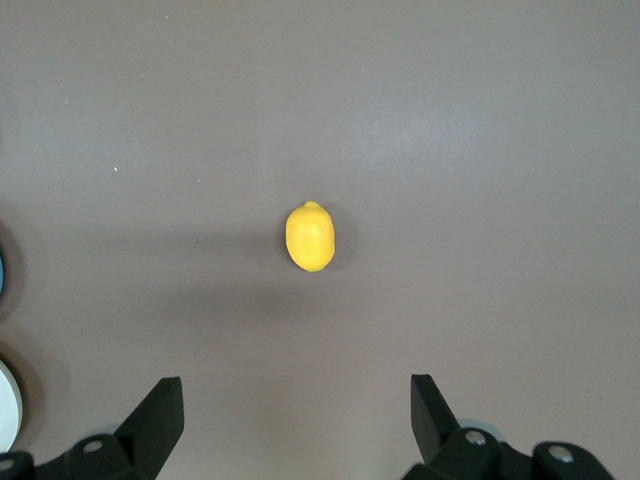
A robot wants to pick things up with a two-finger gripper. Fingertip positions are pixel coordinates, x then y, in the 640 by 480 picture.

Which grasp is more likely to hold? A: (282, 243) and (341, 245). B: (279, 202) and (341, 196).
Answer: A

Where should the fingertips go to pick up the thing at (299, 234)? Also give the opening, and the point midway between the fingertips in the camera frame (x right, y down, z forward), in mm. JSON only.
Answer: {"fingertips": [[280, 236], [343, 235]], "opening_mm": 81, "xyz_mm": [-14, -7, 505]}

